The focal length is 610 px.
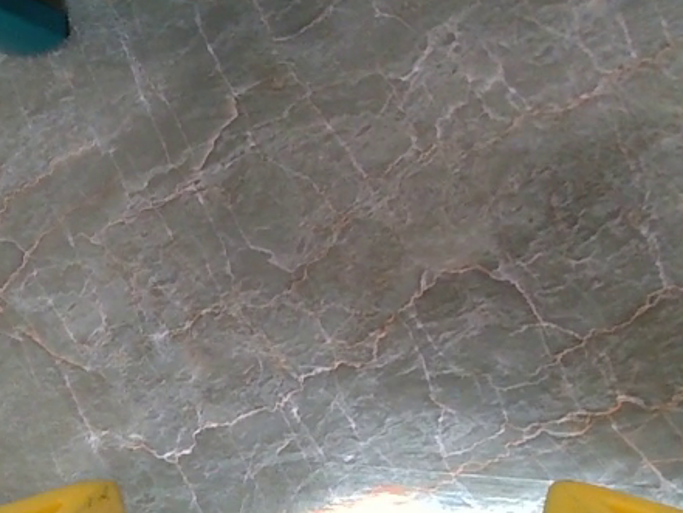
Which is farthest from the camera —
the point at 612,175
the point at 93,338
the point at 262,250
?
the point at 93,338

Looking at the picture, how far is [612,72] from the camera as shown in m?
0.111

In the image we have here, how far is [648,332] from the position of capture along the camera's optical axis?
112 millimetres

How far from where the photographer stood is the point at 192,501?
0.504ft

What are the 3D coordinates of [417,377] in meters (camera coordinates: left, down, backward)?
(-0.016, 0.026, -0.129)

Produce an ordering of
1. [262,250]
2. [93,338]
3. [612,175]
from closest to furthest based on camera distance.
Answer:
1. [612,175]
2. [262,250]
3. [93,338]

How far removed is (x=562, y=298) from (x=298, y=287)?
0.184ft

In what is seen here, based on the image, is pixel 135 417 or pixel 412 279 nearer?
pixel 412 279

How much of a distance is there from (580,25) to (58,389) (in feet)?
0.512

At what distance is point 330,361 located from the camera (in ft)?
0.445

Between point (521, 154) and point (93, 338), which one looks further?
point (93, 338)

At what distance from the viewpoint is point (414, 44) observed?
123mm

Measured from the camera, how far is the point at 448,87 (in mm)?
121

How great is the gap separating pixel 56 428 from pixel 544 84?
0.503ft

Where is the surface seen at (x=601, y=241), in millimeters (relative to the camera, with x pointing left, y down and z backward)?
(-49, -3, -114)

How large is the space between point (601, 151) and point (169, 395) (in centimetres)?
11.4

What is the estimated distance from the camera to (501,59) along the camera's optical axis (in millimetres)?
117

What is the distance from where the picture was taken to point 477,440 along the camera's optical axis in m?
0.125

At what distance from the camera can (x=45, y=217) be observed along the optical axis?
0.161 metres

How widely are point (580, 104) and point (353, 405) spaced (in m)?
0.077

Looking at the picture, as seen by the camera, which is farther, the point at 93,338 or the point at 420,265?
the point at 93,338

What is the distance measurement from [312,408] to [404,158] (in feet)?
0.196

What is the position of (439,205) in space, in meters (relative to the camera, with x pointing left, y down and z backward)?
(-0.020, -0.010, -0.124)
